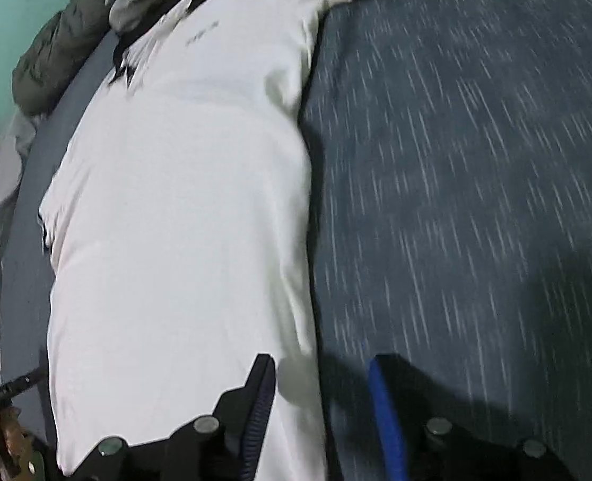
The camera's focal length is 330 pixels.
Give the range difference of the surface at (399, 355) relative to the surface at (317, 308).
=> -0.029 m
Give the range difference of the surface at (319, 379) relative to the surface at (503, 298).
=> 0.038 m
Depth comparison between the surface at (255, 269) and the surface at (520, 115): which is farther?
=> the surface at (255, 269)
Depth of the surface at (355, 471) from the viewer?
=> 0.117 m
